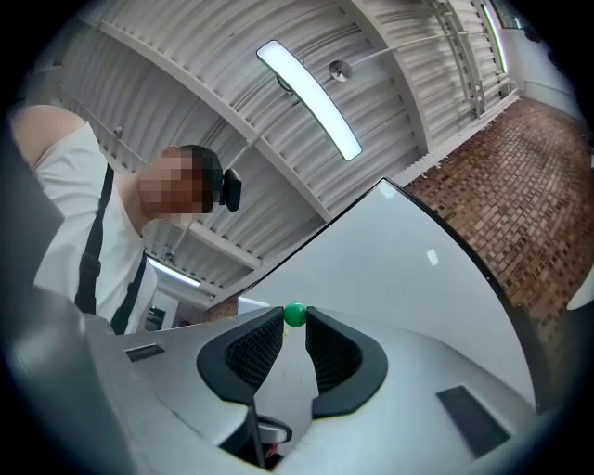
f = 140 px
Q: Tell me if the spot at 356,271 is farther away than the spot at 406,175. Answer yes or no.
A: No.
Q: distance from camera to the spot at 310,208?
A: About 2.01m.
Q: How far does the spot at 227,254 lie from the point of view of this shot?
A: About 2.19m.
Q: Please tell me the depth of the spot at 263,193 as seen from the camera.
A: About 1.77m.
Q: Please tell me the depth of the spot at 283,150 as seen from the camera.
A: About 1.48m.
